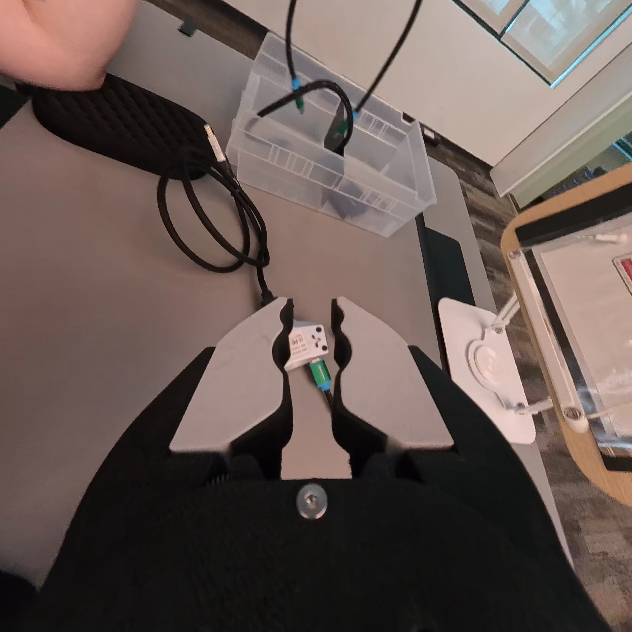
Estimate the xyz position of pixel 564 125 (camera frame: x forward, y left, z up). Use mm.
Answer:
(2384, -2236, 1709)

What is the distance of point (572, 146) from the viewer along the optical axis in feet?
8.295

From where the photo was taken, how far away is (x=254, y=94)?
1.308 ft

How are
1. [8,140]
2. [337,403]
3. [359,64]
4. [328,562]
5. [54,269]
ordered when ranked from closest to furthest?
[328,562] → [337,403] → [54,269] → [8,140] → [359,64]

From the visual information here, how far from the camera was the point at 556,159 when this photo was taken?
103.78 inches

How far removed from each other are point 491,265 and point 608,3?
2.022 meters

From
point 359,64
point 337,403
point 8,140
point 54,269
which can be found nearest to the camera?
point 337,403

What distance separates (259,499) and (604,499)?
8.081ft

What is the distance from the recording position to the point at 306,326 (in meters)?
0.304

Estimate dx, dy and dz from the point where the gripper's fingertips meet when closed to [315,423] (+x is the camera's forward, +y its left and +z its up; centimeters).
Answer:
(14.4, -0.1, -12.4)

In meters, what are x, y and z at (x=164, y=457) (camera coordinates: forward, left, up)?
(0.061, 0.035, -0.033)

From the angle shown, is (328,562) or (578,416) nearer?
(328,562)

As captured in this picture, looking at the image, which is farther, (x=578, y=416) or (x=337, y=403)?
(x=578, y=416)

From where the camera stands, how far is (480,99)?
2424mm

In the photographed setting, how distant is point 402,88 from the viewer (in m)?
2.366

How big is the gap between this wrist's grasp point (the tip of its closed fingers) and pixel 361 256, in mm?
305

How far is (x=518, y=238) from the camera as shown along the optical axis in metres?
0.353

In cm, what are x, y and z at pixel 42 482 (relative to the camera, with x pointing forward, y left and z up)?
(19.0, 19.6, -12.0)

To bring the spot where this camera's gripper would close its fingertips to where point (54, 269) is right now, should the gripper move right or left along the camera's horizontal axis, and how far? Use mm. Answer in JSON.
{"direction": "left", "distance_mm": 241}

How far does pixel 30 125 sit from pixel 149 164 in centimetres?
11.7

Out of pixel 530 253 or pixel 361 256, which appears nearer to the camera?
pixel 530 253

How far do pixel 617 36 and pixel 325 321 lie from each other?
359.0cm

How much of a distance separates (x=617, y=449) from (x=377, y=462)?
0.318 metres

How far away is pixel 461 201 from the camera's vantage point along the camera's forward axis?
658mm

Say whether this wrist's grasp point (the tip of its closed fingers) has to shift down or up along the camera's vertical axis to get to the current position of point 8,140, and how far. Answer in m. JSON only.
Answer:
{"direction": "up", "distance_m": 0.174}

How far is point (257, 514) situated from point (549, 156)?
3571 millimetres

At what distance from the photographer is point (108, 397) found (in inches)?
8.85
